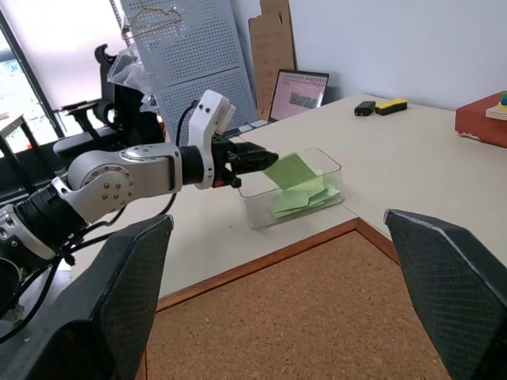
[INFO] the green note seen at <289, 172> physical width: 2.0 inches
